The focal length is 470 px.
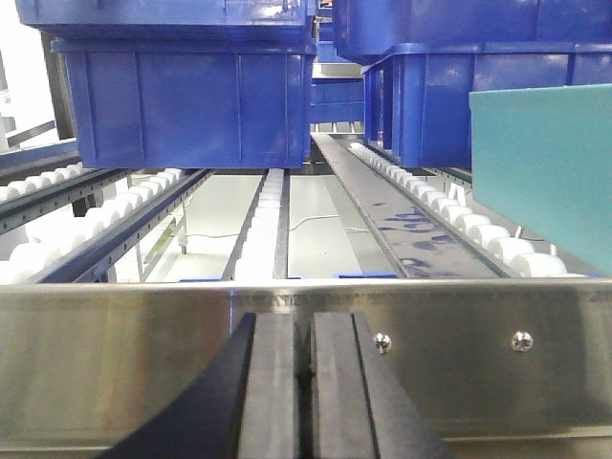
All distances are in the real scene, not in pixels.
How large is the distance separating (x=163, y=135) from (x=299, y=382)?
0.619m

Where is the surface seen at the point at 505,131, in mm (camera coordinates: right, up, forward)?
(175, 64, 395)

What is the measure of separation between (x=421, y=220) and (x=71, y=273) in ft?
0.864

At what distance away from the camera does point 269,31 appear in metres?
0.572

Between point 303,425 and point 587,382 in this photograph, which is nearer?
point 303,425

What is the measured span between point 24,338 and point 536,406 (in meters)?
0.216

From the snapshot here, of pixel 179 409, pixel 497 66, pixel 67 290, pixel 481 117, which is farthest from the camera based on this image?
pixel 497 66

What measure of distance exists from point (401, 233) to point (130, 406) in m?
0.212

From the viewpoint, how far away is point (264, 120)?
0.665 metres

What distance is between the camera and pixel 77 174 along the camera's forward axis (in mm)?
699

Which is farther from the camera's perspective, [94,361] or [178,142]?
[178,142]

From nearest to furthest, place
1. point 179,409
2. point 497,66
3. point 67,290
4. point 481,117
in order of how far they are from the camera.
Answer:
point 179,409 < point 67,290 < point 481,117 < point 497,66

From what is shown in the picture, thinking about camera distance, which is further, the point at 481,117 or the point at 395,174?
the point at 395,174

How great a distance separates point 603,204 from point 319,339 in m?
0.243

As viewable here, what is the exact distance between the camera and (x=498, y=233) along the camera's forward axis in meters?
0.355

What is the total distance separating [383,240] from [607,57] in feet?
1.682

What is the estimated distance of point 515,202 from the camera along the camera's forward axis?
387mm

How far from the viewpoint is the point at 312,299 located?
20.0cm

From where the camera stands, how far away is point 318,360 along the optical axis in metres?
0.095

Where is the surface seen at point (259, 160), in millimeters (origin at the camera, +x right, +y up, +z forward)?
(-51, 70, 680)

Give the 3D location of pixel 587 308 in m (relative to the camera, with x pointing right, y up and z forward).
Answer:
(0.124, -0.042, 0.202)

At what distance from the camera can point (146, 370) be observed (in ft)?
0.643

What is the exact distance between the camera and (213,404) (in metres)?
0.078
